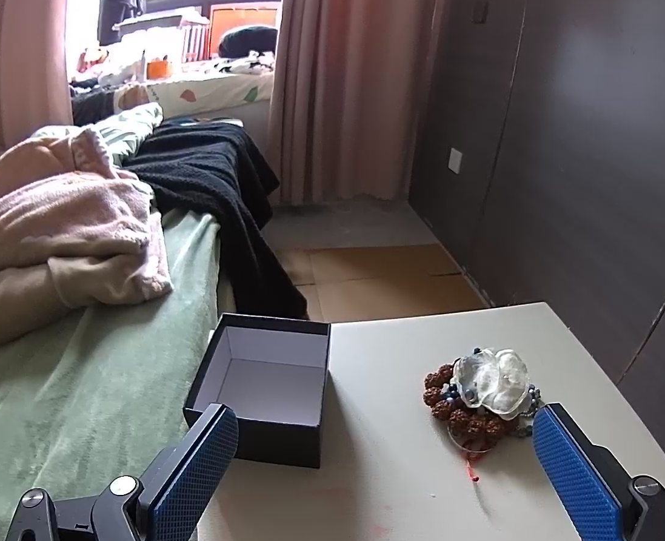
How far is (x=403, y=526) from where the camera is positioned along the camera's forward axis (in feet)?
0.726

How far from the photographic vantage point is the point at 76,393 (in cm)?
30.7

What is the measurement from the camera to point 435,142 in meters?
1.507

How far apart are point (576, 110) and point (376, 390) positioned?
84.1 centimetres

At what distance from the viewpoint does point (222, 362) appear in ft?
1.081

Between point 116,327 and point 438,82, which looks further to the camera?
point 438,82

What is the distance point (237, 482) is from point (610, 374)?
0.801m

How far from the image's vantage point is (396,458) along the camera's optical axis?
27.5 centimetres

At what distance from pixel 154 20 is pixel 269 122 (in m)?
0.825

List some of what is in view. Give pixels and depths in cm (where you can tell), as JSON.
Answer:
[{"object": "white table", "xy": [380, 515], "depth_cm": 23.1}, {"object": "green sheet", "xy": [15, 424]}, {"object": "black throw", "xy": [221, 181], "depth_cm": 76.4}, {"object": "dark wardrobe wall", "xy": [654, 152], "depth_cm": 50.5}]

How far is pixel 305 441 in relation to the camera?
0.802 ft

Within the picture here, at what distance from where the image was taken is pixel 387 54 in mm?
1390

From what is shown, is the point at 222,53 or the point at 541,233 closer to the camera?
the point at 541,233

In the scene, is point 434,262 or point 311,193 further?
point 311,193

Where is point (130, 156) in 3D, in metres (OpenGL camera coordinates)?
(-0.602, 0.338, -0.948)

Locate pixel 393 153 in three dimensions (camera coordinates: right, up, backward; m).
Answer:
(0.265, 0.538, -1.630)

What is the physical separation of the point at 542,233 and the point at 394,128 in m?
0.907

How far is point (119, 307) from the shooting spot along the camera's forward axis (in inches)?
16.68
